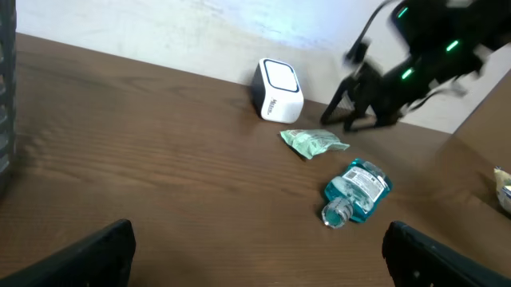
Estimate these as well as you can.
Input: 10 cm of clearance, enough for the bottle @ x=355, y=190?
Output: Yes
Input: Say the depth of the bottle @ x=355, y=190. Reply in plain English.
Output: 36.4 cm, roughly.
